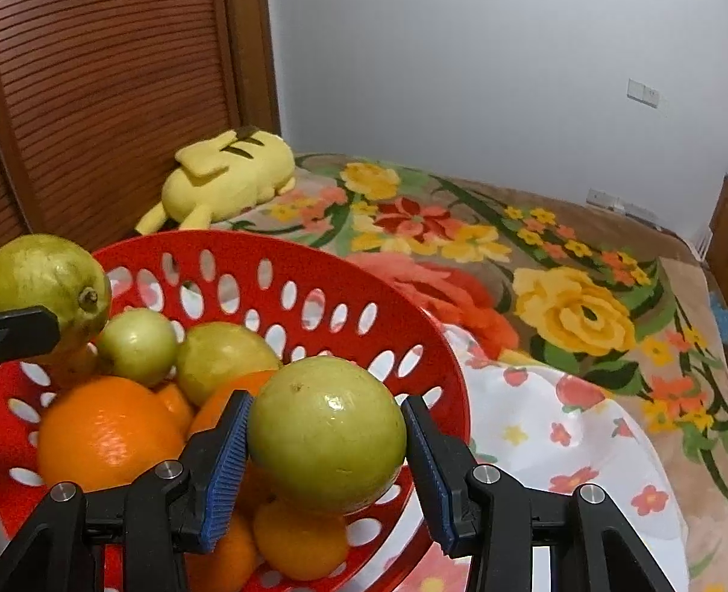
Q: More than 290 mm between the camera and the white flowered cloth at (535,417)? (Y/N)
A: Y
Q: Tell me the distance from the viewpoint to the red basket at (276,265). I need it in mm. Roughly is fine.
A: 236
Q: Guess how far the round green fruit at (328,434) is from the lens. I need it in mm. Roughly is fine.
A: 89
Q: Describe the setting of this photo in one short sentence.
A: It is an indoor room with a floral-patterned cover spread out beside a plain pale wall.
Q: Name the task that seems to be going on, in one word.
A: Grasping
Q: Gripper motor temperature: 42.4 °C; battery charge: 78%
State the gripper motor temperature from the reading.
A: 42.4 °C
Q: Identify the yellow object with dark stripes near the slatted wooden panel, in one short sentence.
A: It is a yellow plush toy.
